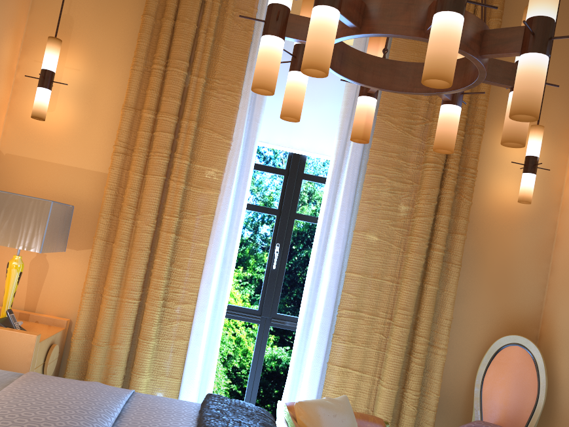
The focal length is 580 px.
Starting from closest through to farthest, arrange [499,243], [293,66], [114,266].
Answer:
[293,66] → [114,266] → [499,243]

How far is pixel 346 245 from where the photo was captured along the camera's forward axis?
3984 millimetres

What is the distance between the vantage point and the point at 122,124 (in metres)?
3.73

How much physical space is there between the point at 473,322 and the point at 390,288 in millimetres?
692

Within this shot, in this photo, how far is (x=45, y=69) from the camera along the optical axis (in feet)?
12.0

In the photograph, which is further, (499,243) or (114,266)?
(499,243)

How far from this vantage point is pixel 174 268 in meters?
3.77

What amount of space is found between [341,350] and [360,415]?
75 centimetres

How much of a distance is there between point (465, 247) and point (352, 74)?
214cm

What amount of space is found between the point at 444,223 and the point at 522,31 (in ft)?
6.96

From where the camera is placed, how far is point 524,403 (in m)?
3.80

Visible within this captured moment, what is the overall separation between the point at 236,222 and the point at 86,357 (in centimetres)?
130

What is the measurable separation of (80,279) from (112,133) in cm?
100

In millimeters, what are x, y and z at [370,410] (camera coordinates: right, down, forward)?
(574, 1310, 3865)

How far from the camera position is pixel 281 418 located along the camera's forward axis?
2.96 metres

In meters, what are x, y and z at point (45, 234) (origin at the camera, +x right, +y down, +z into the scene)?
(-1.32, 0.12, 3.17)

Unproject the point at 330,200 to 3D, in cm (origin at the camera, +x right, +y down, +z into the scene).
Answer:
(31, -9, 395)

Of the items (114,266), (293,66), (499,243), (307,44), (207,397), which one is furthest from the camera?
(499,243)

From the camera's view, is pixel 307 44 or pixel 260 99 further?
pixel 260 99

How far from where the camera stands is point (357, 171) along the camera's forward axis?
3.93 m

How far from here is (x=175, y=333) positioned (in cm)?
376

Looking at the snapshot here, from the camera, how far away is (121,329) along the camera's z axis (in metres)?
3.64

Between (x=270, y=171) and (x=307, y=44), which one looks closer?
(x=307, y=44)
